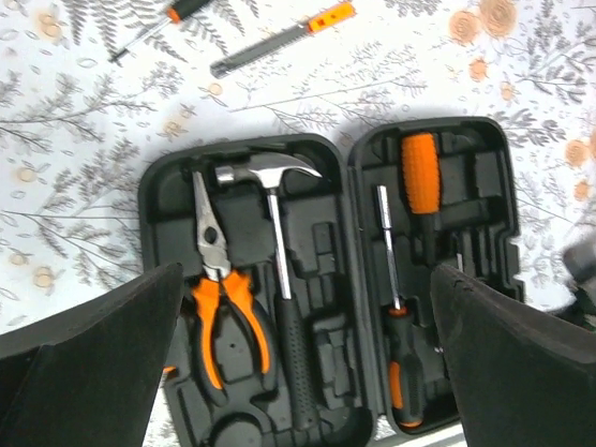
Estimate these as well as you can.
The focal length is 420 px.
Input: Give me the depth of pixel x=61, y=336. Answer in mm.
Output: 85 millimetres
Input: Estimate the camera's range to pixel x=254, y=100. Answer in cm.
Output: 30.9 centimetres
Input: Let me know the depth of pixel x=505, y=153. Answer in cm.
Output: 34.1 centimetres
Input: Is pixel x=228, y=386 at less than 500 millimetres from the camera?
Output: Yep
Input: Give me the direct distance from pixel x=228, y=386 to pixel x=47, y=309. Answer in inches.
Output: 5.2 inches
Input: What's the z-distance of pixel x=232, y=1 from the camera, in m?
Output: 0.298 metres
